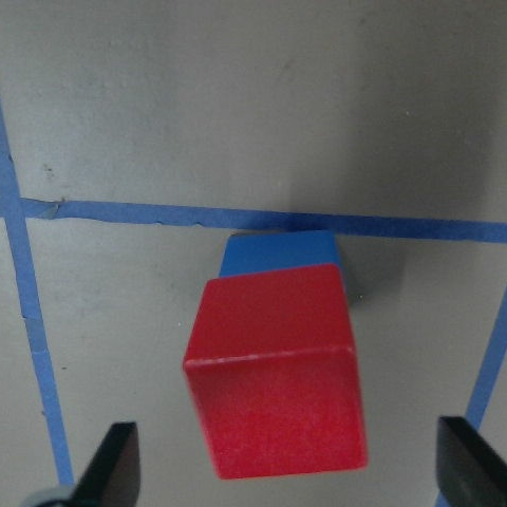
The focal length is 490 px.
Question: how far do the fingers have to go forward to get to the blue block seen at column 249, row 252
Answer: 53 mm

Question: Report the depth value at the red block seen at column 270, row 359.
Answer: 137 mm

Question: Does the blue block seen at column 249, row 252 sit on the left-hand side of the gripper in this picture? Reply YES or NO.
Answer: YES

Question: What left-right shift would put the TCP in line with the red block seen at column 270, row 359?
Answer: Left by 6 mm

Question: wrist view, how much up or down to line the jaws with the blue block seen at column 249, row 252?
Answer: Up by 54 mm

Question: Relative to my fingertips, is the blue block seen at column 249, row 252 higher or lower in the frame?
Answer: Higher

